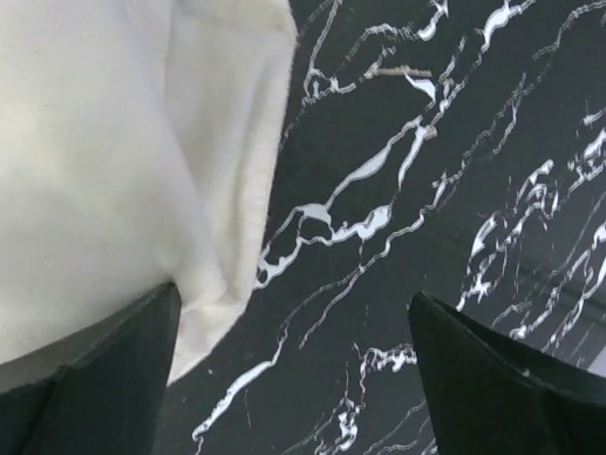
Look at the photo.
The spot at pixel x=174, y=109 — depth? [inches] 5.7 inches
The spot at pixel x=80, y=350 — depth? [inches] 3.6 inches
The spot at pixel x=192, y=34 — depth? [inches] 5.7 inches
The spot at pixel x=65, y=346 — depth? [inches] 3.6 inches
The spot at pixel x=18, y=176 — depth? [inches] 4.4 inches
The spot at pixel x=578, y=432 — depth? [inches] 2.3 inches
